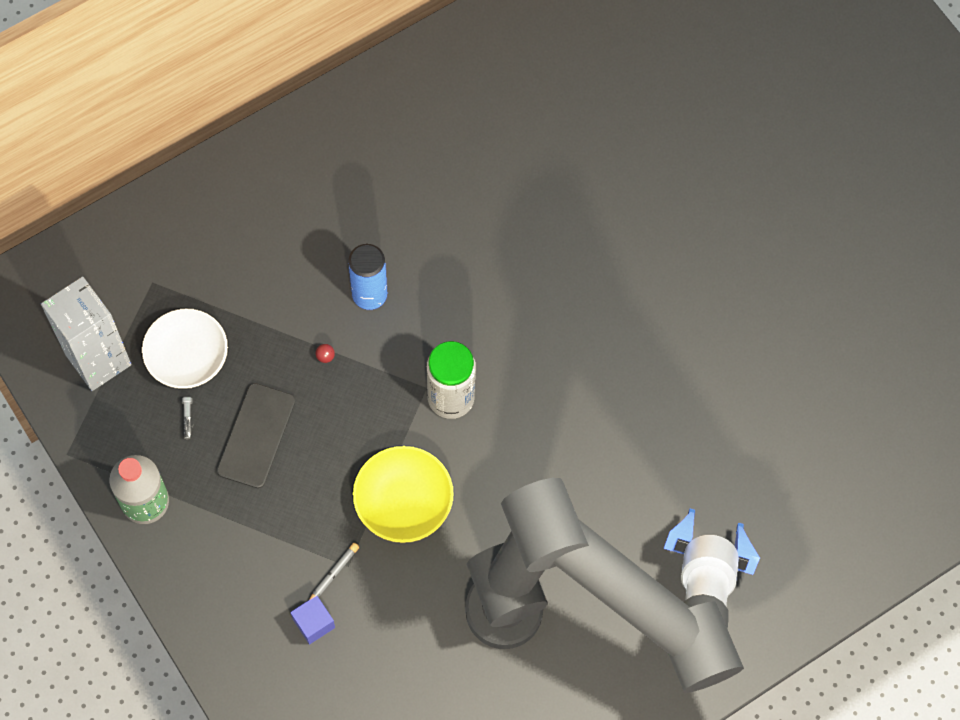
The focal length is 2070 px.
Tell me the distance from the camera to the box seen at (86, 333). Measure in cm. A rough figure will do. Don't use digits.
Two hundred eighty-nine centimetres
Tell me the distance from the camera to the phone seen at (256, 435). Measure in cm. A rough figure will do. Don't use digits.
Three hundred four centimetres
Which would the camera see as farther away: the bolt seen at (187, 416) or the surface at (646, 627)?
The bolt seen at (187, 416)
